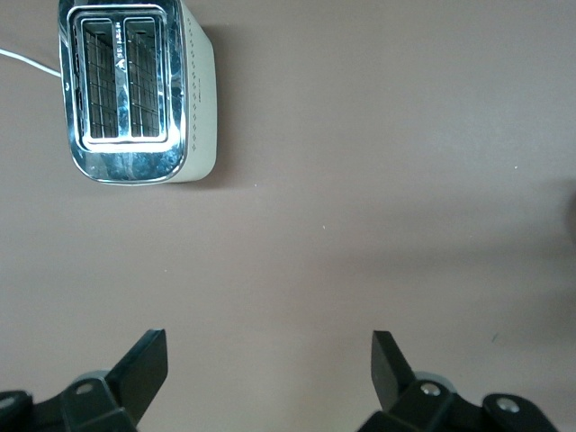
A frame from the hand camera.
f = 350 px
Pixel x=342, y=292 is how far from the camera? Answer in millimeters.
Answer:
Measured from the camera, pixel x=342, y=292 is 623 millimeters away.
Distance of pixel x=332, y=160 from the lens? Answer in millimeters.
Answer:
From where the picture was taken, pixel x=332, y=160 is about 595 millimeters away.
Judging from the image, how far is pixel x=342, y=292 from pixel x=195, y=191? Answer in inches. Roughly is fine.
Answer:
From pixel x=342, y=292 to pixel x=195, y=191 it is 12 inches.
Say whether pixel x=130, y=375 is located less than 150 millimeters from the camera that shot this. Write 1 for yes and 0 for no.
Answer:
1
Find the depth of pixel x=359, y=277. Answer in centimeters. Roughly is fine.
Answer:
Pixel x=359, y=277 is at a depth of 62 centimeters.
